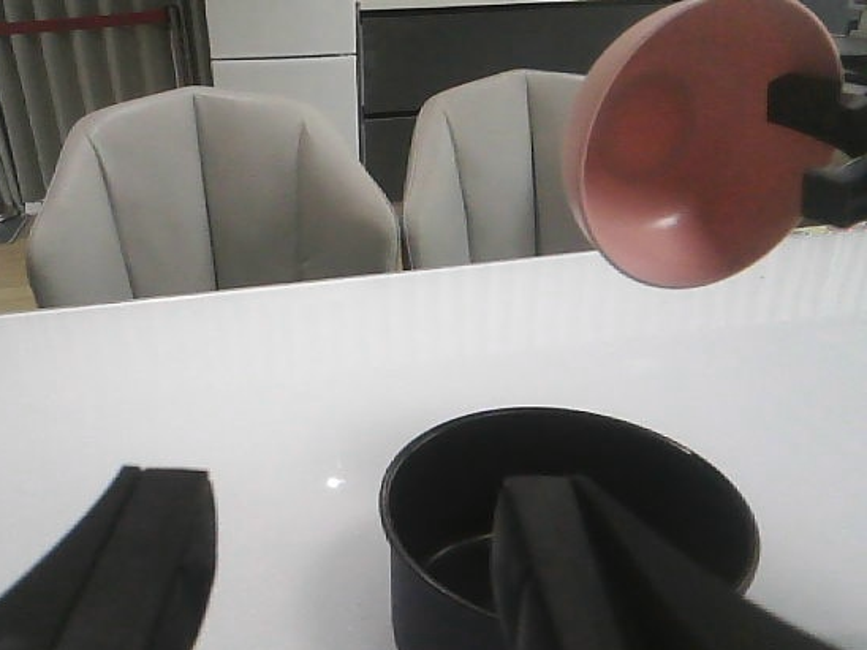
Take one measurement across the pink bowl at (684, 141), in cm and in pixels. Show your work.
Real size ≈ 12.2 cm
Opposite edges: (567, 143), (821, 143)
Size in the image = 821 - 567 = 254 px
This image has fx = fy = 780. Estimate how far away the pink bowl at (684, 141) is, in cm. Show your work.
Distance = focal length · real size / size in the image = 780 · 12.2 / 254 = 37.5 cm
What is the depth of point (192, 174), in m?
1.061
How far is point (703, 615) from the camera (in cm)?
7.1
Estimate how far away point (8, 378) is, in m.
0.676
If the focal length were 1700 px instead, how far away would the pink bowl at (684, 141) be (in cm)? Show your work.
Distance = focal length · real size / size in the image = 1700 · 12.2 / 254 = 81.7 cm
